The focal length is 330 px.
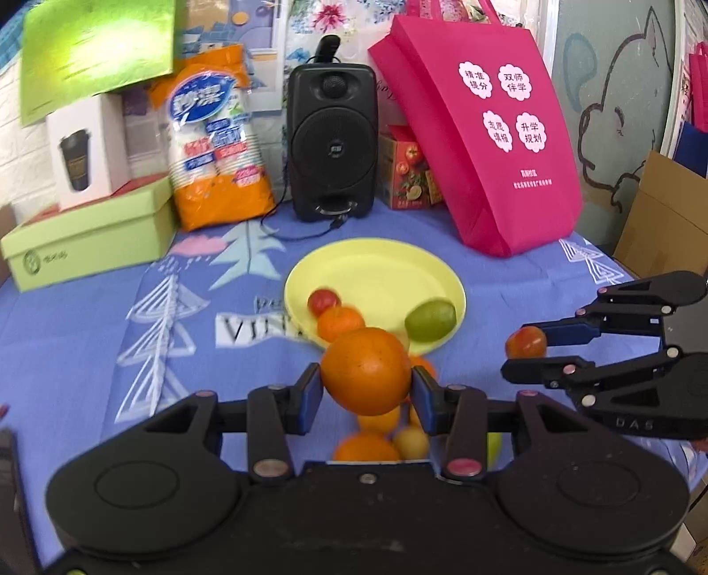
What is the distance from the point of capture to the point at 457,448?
2.60 inches

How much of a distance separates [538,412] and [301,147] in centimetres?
41.6

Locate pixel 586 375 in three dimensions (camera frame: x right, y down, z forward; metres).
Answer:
(0.122, 0.046, 0.147)

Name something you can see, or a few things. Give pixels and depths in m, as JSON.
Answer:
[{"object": "red fruit", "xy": [323, 300], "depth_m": 0.301}, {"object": "black speaker", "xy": [332, 142], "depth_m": 0.408}, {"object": "plate", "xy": [381, 270], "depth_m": 0.384}, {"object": "green fruit", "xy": [429, 319], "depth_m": 0.284}, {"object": "pink bag", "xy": [486, 132], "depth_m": 0.416}]

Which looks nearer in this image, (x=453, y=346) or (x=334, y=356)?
(x=334, y=356)

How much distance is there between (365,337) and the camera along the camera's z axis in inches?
5.56

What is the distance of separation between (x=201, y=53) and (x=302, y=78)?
0.193 m

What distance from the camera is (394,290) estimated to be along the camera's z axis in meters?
0.357

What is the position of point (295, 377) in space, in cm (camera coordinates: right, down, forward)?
(-5.6, 6.8, 25.6)

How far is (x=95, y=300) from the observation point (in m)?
0.294

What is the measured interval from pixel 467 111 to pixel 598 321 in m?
0.358

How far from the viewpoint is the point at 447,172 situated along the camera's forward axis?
0.426 m

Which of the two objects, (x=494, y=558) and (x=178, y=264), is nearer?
(x=494, y=558)

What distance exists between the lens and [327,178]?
1.427ft

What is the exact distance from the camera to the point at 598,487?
0.146ft

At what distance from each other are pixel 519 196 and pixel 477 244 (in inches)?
4.14

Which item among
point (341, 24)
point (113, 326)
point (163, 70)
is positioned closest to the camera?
point (113, 326)

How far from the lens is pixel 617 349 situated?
0.284 metres
